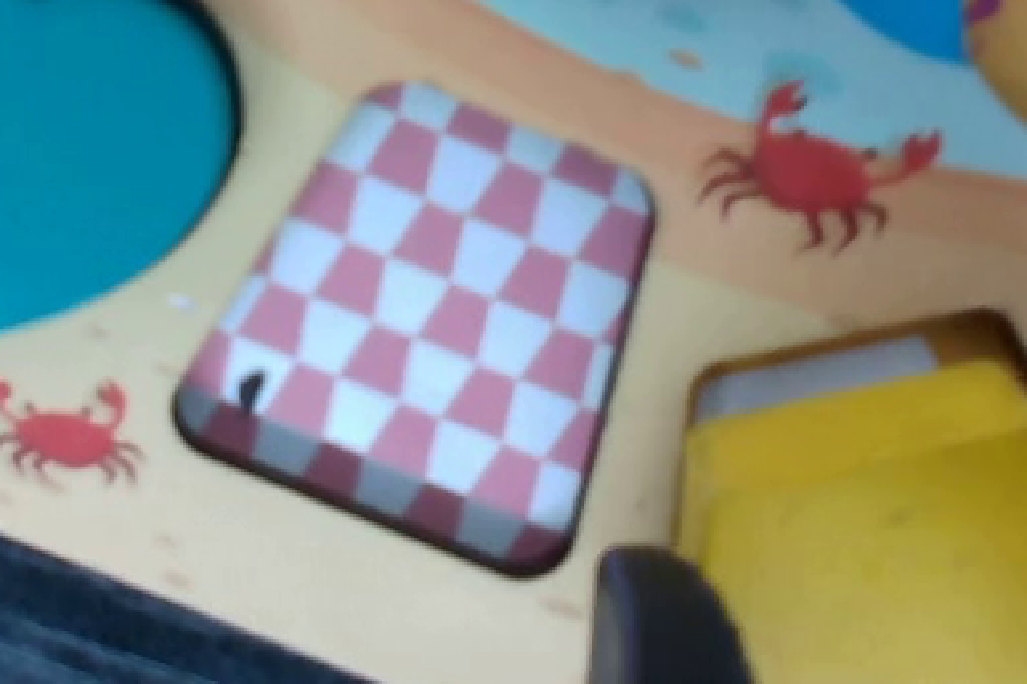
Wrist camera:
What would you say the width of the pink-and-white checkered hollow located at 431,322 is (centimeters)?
Roughly 2.4 cm.
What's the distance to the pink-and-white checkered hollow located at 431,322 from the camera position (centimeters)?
Roughly 10.4 cm.
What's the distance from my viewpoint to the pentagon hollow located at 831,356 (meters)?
Roughly 0.100 m.
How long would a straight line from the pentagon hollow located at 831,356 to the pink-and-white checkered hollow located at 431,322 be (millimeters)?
Roughly 25 mm.
